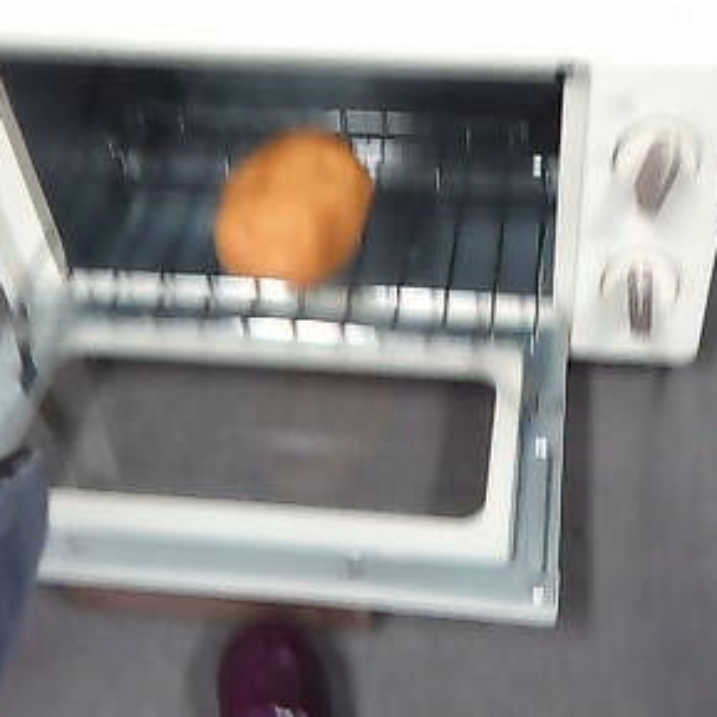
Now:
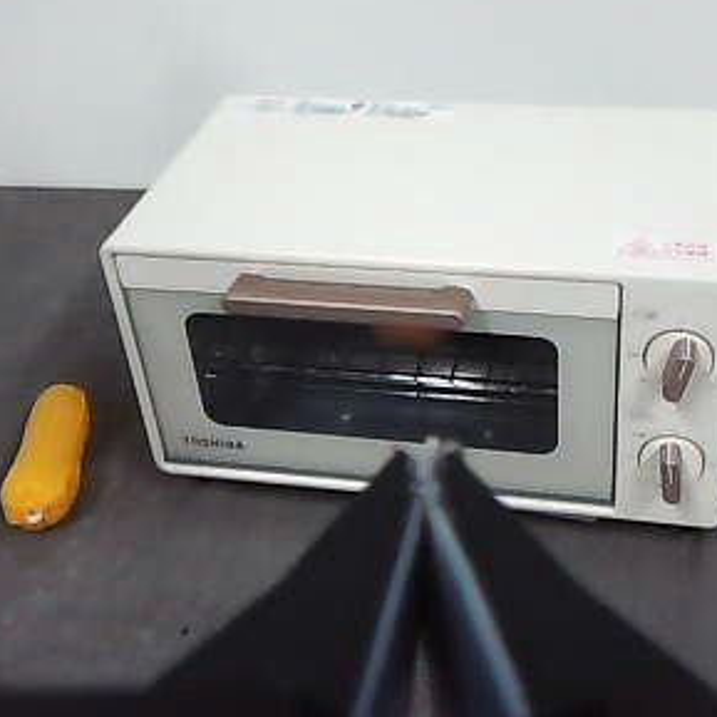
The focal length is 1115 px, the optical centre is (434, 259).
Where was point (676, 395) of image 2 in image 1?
[653, 205]
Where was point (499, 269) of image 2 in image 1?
[429, 54]
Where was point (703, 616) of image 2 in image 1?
[672, 461]
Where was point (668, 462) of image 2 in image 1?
[638, 288]
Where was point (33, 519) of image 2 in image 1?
out of view
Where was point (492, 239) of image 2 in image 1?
[419, 19]
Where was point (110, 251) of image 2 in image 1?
out of view
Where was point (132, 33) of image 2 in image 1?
out of view
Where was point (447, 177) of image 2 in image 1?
out of view
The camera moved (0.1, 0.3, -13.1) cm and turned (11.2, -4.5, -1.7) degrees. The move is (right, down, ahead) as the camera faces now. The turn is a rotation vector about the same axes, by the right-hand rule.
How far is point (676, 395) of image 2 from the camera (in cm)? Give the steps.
Same point in image 1: (653, 205)
Lens distortion: small
With the camera's turn undone = (653, 205) rotated by (-11.2, 4.5, 1.7) degrees = (747, 433)
Parallax in x = 747 − 676 = 71 px
Pixels from centre = 747 − 434 = 313 px
Depth = (focal length × move right − pixels from centre × move ahead) ÷ parallax = (1115 × 0.1 − 313 × (-13.1)) ÷ 71 = (111.5 − (-4100.3)) ÷ 71 = 4211.8 ÷ 71 = 59.3 cm
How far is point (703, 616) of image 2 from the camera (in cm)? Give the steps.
Same point in image 1: (672, 461)
Lens distortion: small
With the camera's turn undone = (672, 461) rotated by (-11.2, 4.5, 1.7) degrees = (773, 714)
Parallax in y = 714 − 616 = 98 px
Pixels from centre = 714 − 259 = 455 px
Depth = (focal length × move down − pixels from centre × move ahead) ÷ parallax = (1115 × 0.3 − 455 × (-13.1)) ÷ 98 = (334.5 − (-5960.5)) ÷ 98 = 6295 ÷ 98 = 64.2 cm
